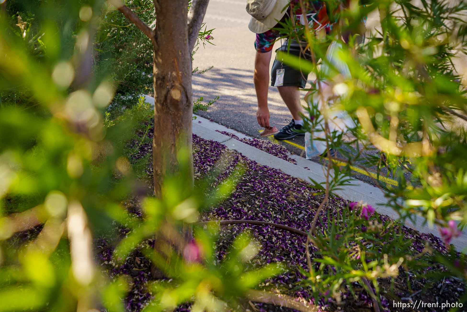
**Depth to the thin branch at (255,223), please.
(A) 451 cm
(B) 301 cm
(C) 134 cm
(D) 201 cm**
(D) 201 cm

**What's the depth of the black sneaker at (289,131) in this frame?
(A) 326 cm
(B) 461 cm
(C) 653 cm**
(A) 326 cm

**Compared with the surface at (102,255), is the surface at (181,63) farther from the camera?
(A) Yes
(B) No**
(B) No

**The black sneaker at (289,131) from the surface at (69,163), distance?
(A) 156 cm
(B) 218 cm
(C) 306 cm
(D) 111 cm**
(B) 218 cm

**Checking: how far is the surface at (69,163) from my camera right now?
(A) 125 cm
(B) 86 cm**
(A) 125 cm

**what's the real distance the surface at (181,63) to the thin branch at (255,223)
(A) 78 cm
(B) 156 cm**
(A) 78 cm

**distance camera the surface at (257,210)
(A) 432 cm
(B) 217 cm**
(B) 217 cm

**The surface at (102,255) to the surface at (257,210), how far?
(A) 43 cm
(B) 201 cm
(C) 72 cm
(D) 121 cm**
(C) 72 cm

